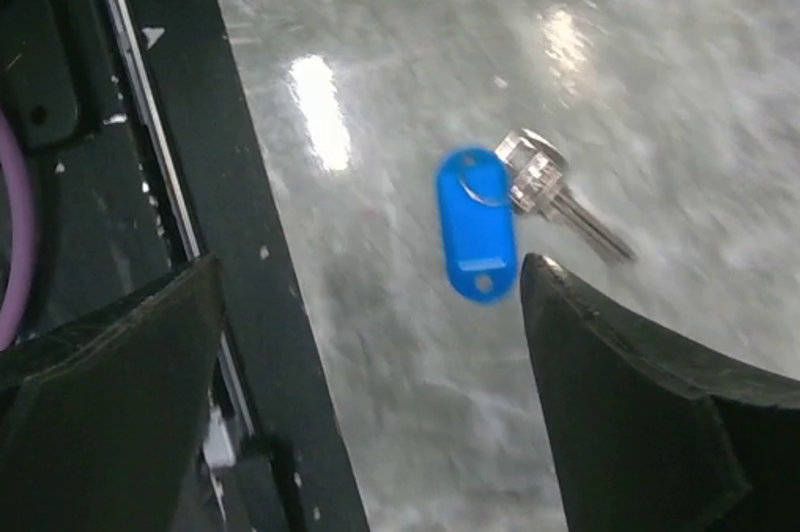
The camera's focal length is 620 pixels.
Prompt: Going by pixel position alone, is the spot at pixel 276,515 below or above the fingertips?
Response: Below.

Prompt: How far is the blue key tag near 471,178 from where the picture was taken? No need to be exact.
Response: ~0.19 meters.

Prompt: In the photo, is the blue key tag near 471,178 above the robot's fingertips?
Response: Yes.

